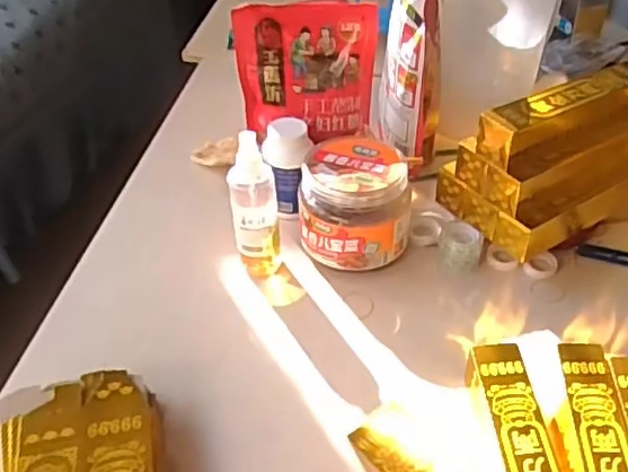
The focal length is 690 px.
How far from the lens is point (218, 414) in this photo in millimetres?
593

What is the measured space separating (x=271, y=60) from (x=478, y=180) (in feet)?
0.835

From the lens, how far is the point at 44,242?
1332mm

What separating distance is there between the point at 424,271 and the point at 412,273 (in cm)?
1.3

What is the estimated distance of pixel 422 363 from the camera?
616mm

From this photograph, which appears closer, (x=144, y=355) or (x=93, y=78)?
(x=144, y=355)

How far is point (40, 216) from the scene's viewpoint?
53.48 inches

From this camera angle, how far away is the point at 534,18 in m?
0.774

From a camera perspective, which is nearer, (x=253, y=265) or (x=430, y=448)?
(x=430, y=448)

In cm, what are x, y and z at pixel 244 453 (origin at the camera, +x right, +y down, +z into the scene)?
(-5.4, 17.5, 56.9)

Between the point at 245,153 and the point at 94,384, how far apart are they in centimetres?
22.5

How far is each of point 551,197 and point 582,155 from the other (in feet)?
0.193

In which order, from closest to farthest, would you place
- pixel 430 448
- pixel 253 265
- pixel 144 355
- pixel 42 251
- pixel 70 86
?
1. pixel 430 448
2. pixel 144 355
3. pixel 253 265
4. pixel 42 251
5. pixel 70 86

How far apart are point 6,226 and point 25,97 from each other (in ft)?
0.781

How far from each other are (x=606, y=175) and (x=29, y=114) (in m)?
1.051

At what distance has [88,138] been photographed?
1.495m

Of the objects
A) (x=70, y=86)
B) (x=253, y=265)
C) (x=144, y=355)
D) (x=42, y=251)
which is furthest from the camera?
(x=70, y=86)

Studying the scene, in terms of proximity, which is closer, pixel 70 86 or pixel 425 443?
pixel 425 443

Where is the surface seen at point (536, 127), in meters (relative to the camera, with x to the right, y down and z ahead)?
(0.209, -0.103, 0.623)

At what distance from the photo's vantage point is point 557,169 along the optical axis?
0.658 metres

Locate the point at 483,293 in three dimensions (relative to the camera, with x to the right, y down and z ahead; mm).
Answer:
(173, 58, 681)

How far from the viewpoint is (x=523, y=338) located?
634mm

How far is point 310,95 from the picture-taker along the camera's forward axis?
76.5cm
